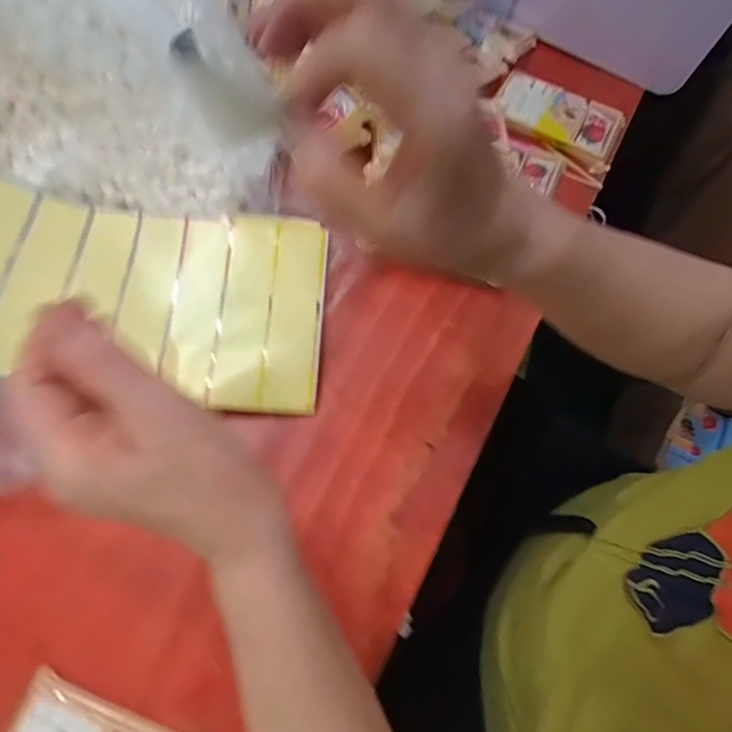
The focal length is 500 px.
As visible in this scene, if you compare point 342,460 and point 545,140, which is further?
point 545,140

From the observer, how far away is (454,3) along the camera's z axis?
20.96 inches

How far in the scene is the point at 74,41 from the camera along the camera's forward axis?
0.415 metres

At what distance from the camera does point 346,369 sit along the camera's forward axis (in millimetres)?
423

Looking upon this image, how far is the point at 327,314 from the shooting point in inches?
16.78

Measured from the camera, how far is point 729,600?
0.793ft

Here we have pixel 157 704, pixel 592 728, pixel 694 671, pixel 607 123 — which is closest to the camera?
pixel 694 671

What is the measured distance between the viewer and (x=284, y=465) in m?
0.393

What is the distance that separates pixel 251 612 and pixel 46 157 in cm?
43.5

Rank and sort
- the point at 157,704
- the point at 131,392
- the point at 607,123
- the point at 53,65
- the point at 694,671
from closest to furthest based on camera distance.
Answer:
the point at 131,392
the point at 694,671
the point at 157,704
the point at 53,65
the point at 607,123

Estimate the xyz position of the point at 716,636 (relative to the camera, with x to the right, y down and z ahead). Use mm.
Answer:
(167, 129, 237)

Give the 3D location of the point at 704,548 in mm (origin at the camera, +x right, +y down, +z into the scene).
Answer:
(184, 99, 271)

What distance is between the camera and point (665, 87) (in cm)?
54.7

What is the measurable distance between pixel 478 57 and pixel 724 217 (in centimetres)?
40.4

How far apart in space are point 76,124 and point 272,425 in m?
0.319

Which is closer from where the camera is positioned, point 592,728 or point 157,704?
point 592,728

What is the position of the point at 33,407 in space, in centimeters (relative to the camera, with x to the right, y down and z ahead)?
(-13.0, 1.6, 19.4)

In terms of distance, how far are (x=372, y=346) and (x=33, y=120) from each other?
1.156ft

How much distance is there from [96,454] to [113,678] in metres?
0.240

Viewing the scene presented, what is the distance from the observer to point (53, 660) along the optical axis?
1.116 feet

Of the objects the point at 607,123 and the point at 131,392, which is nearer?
the point at 131,392

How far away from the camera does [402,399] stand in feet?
1.373

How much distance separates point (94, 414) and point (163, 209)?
314 mm
